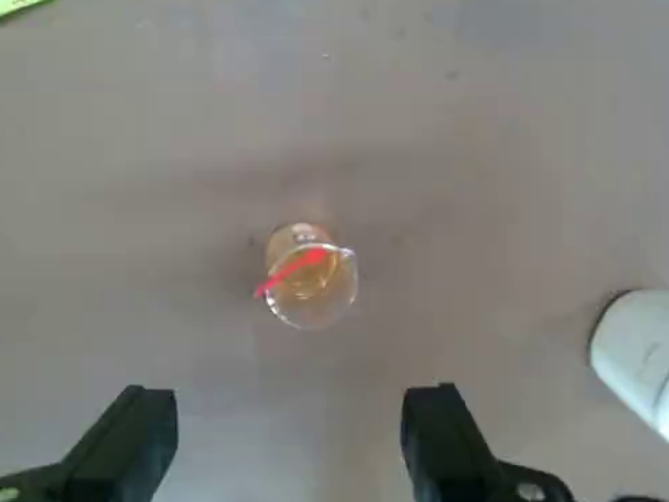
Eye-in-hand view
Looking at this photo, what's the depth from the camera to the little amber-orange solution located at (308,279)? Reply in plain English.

52.0cm from the camera.

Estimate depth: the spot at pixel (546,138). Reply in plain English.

That's 54.5cm.

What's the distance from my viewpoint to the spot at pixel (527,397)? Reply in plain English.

Approximately 63.9cm.

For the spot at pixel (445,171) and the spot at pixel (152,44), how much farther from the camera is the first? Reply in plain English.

Close to 7.8cm.

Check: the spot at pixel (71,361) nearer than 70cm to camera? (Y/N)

Y

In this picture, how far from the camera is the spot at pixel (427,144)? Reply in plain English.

About 52.7cm.

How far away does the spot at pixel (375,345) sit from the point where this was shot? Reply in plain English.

About 58.7cm from the camera.

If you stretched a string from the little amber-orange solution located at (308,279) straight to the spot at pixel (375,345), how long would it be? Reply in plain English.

My estimate is 12.3cm.

